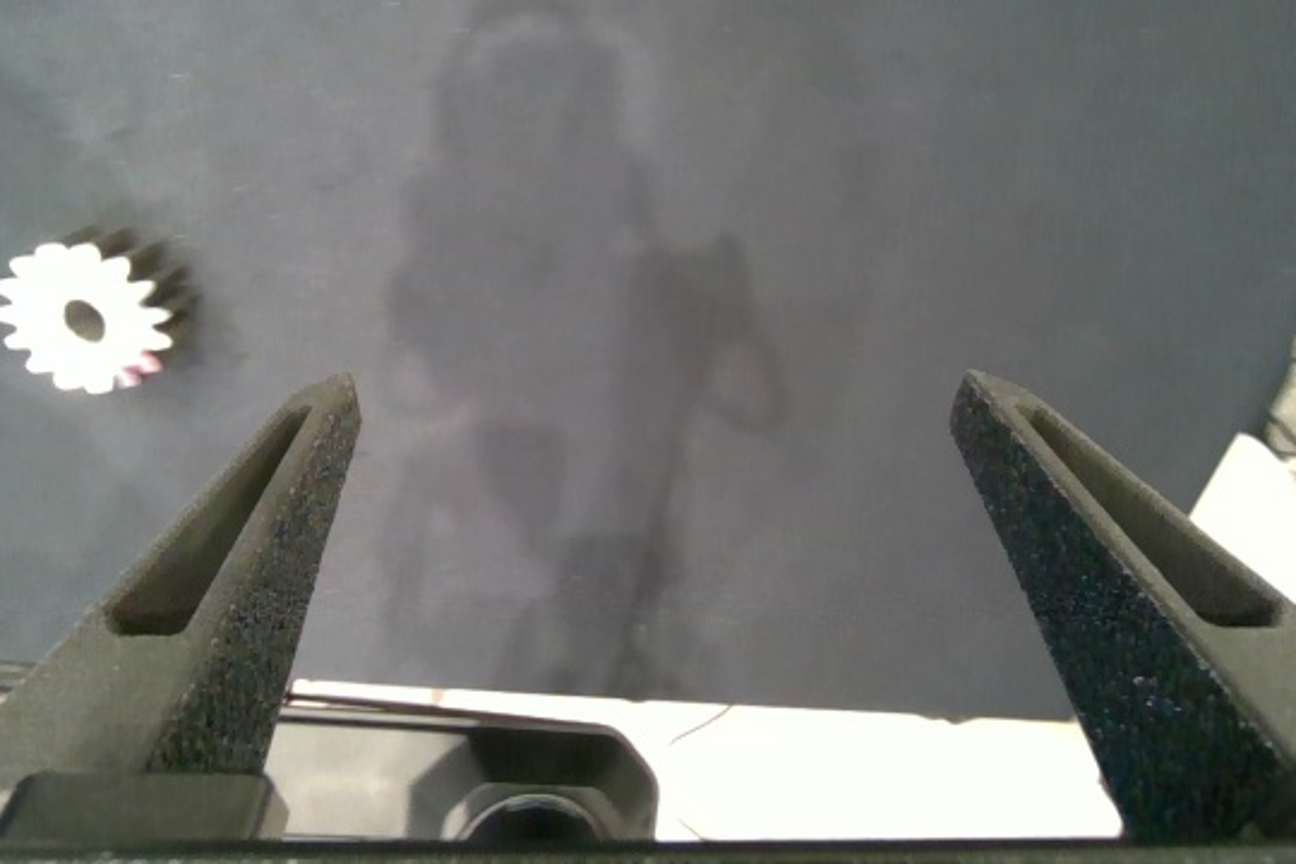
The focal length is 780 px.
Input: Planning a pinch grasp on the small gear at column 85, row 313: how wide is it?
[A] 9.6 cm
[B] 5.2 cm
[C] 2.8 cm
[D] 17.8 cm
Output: [B] 5.2 cm
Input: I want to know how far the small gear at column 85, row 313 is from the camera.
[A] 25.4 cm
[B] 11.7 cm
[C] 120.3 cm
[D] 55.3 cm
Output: [A] 25.4 cm
